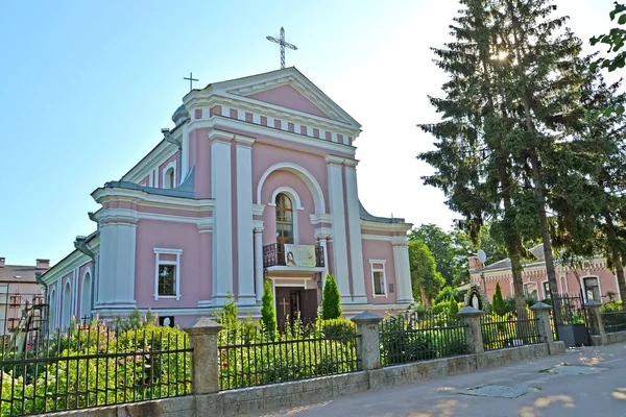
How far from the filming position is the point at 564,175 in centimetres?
1850

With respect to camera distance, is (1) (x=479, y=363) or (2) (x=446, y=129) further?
(2) (x=446, y=129)

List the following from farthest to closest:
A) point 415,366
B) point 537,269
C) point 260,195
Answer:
point 537,269 > point 260,195 > point 415,366

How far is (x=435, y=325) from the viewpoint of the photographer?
37.0ft

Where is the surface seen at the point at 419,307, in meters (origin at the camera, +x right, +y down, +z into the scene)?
(5.82, 5.36, 28.20)

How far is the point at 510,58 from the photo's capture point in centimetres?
2117

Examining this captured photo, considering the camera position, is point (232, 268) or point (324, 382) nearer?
point (324, 382)

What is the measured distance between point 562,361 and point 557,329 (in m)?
3.72

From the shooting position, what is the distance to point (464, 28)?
22516mm

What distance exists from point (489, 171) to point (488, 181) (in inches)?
28.9

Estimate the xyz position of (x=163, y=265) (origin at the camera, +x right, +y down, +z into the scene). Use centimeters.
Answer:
(-519, 197, 1798)

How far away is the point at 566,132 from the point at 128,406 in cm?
1933

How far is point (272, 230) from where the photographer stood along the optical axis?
822 inches

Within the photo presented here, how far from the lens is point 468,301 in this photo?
810 inches

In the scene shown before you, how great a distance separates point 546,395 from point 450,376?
2734 millimetres

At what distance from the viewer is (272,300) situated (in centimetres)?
1730

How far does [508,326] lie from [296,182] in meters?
11.4

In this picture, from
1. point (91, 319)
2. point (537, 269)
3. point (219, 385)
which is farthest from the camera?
point (537, 269)

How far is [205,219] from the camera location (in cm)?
1895

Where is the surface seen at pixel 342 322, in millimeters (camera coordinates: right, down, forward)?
(706, 2714, 12320)

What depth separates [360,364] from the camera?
9625mm

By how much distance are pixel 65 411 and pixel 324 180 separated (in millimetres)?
17071

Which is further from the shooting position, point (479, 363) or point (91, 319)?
point (91, 319)
